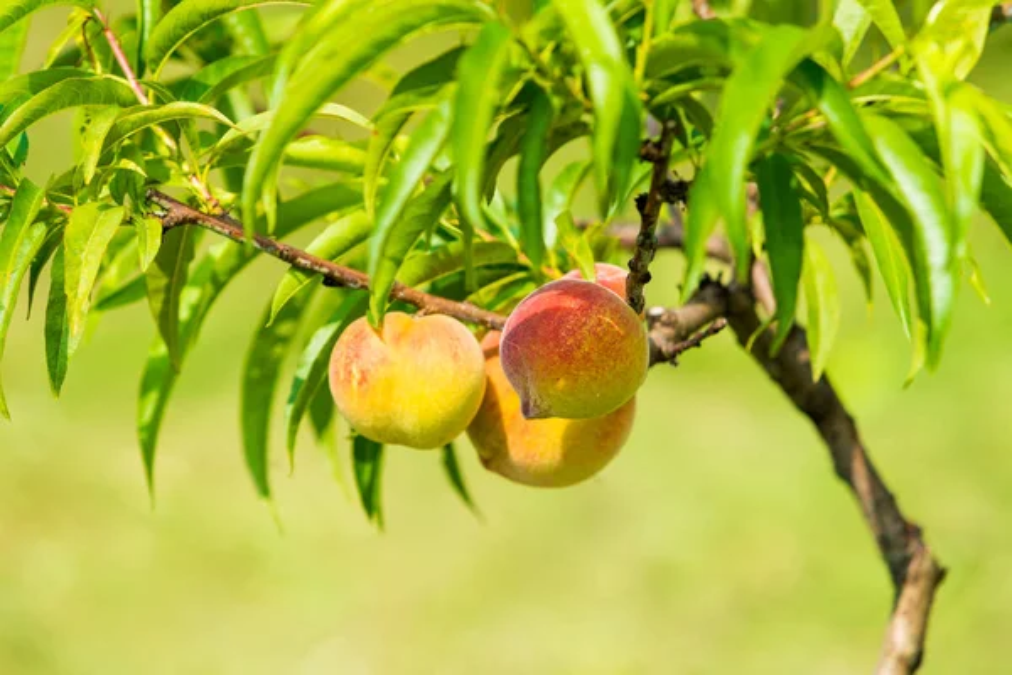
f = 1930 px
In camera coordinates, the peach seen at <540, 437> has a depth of 843 mm.
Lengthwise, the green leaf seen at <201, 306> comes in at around 148 mm.
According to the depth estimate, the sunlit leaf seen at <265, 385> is 928 mm from the camera.
